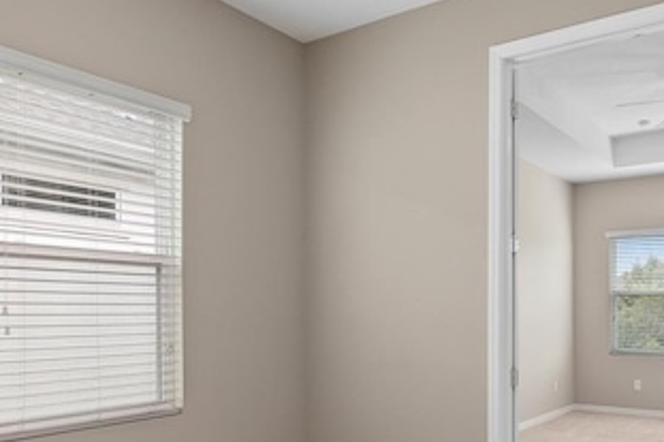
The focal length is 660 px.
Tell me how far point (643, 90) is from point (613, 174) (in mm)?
2118

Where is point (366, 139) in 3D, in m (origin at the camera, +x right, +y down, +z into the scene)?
(0.20, -0.43, 3.73)

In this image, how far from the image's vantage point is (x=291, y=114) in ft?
13.0

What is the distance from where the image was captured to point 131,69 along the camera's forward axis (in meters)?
3.14

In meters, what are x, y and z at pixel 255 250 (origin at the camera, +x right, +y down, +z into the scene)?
(-0.40, 0.17, 3.63)

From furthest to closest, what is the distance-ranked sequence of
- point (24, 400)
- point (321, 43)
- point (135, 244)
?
point (321, 43) → point (135, 244) → point (24, 400)

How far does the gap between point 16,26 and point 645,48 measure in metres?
3.60

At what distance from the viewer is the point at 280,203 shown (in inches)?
150

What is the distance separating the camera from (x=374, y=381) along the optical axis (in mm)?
3535

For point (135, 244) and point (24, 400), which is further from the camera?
point (135, 244)

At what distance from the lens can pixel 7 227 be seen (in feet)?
8.74

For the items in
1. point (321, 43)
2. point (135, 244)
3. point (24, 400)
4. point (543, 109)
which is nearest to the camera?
point (24, 400)

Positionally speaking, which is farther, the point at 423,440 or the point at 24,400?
the point at 423,440

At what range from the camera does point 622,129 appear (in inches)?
252

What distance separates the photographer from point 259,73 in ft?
12.4

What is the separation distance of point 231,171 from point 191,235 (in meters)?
0.44

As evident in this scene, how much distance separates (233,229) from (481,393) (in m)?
1.52

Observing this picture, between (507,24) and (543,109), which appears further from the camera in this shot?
(543,109)

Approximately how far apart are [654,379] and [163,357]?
587 cm

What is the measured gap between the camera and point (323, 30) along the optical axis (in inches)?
154

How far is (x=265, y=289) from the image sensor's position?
367 cm

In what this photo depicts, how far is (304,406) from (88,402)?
53.6 inches

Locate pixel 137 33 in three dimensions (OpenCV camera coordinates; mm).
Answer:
(-855, -820, 3192)
